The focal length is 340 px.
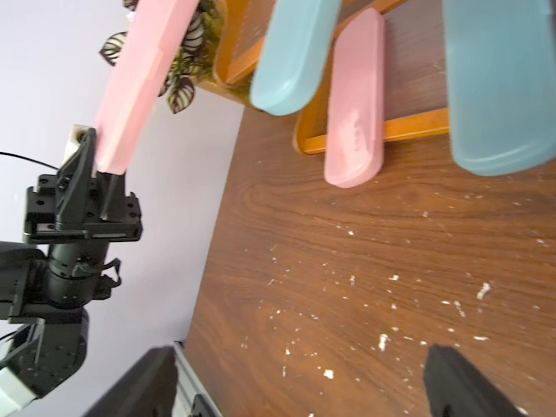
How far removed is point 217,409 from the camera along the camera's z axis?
58.4 cm

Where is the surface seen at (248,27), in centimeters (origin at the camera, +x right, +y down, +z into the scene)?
(-3.5, -20.9, 40.0)

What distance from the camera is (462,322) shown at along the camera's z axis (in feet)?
0.889

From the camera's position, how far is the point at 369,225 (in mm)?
376

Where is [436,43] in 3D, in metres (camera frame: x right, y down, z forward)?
(0.161, -0.156, 0.329)

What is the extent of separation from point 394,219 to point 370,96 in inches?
4.93

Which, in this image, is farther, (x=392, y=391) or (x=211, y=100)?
(x=211, y=100)

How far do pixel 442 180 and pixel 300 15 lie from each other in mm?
189

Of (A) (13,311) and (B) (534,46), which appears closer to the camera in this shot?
(B) (534,46)

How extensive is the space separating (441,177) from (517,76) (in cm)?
10.4

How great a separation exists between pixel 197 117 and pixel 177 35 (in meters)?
0.562

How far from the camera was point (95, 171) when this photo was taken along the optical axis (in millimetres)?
336

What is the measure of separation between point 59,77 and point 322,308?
678mm

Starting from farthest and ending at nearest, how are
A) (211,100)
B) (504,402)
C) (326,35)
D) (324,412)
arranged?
(211,100) > (324,412) > (326,35) > (504,402)

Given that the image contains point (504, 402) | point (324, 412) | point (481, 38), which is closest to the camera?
point (504, 402)

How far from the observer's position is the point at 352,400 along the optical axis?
0.349m

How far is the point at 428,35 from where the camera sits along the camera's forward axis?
0.339 m

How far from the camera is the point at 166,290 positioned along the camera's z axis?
2.647 feet

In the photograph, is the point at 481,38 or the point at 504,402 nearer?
the point at 504,402

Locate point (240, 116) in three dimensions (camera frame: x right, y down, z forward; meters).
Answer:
(-0.095, -0.223, 0.858)

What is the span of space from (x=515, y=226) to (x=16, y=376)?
0.491 metres

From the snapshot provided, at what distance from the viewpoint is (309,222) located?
0.474 m

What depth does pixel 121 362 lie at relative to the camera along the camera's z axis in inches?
30.48
